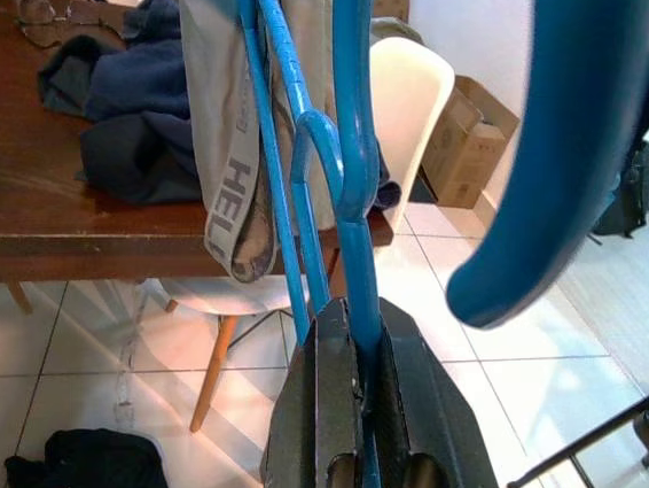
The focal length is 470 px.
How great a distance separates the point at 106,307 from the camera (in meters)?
1.09

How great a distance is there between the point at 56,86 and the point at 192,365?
68.6 cm

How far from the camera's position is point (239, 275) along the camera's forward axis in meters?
0.27

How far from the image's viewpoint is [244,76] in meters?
0.22

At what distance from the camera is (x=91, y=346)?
1.01 metres

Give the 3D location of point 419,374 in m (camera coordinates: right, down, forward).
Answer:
(0.015, 0.021, 0.076)

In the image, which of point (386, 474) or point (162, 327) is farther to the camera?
point (162, 327)

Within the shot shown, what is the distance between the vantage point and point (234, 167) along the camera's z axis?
24.6 centimetres

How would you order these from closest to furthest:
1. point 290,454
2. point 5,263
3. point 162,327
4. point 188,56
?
point 290,454, point 188,56, point 5,263, point 162,327

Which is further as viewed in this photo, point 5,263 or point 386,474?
point 5,263

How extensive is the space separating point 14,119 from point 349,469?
0.57 meters

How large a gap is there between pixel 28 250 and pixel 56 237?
27 millimetres

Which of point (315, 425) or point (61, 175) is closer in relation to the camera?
point (315, 425)

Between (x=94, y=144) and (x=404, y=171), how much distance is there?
48.7cm

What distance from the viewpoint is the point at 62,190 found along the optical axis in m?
0.43

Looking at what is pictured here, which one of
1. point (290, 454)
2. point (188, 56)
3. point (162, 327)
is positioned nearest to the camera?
point (290, 454)

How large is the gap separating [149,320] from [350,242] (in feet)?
3.64

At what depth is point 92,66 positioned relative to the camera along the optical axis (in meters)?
0.52

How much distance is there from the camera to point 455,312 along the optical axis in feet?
0.20

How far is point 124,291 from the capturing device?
1.13 meters

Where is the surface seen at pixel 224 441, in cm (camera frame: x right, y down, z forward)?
(-20.8, 40.3, 94.5)

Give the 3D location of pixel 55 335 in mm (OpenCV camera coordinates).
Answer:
(-593, 201, 1008)

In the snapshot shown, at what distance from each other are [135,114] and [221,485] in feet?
2.44
